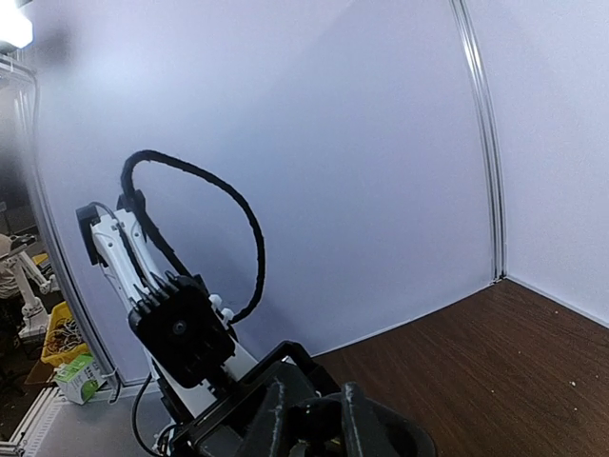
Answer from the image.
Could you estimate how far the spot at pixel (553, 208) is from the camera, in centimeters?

approx. 56.0 cm

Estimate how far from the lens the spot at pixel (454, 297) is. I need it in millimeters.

approx. 774 mm

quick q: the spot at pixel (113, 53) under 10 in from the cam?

nope

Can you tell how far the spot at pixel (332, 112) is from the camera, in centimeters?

approx. 61.2 cm

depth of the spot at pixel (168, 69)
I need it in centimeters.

approx. 52.5 cm

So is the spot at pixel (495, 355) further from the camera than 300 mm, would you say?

yep

